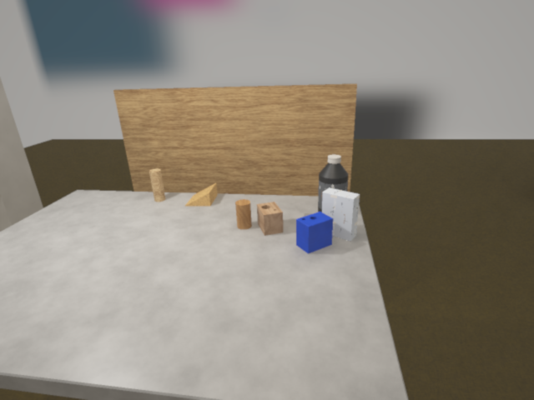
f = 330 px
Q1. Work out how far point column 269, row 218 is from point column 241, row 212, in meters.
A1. 0.067

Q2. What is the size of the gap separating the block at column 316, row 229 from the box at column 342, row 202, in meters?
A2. 0.018

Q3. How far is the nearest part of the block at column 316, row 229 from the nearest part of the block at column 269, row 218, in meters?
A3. 0.060

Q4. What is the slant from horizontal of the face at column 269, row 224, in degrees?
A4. 90

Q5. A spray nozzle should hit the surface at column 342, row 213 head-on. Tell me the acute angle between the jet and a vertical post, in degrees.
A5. 90

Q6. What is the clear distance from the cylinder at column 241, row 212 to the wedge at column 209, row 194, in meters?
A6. 0.138

